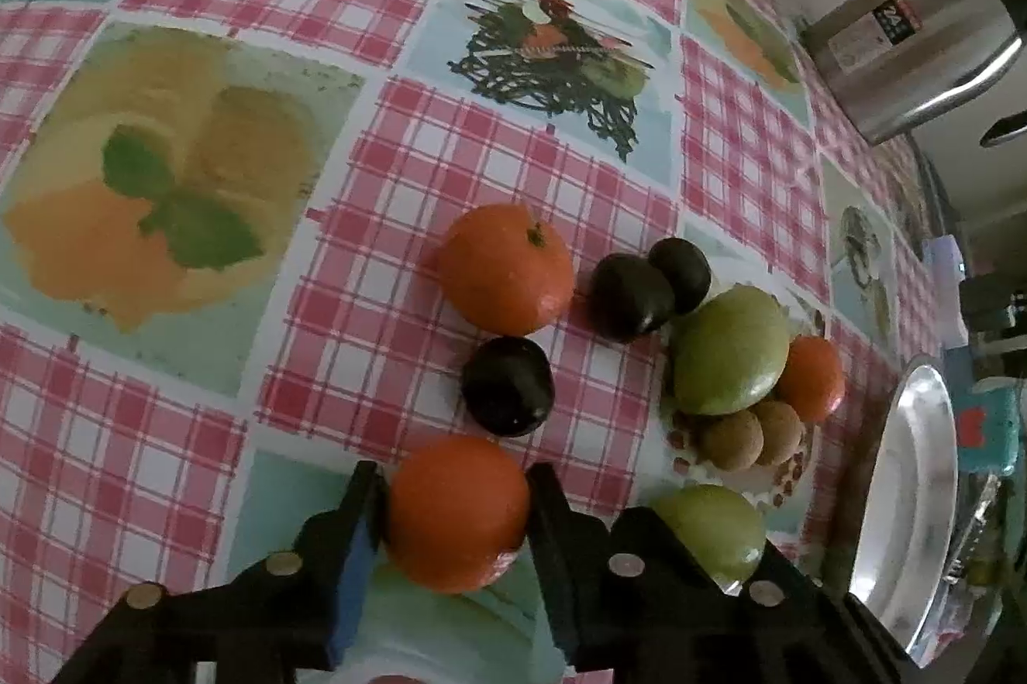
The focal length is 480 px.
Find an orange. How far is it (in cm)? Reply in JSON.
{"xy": [460, 498], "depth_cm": 9.9}
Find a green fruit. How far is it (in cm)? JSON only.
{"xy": [731, 351], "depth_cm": 13.2}
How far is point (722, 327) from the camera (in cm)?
13.6
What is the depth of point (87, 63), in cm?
11.3
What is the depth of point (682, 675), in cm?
4.9
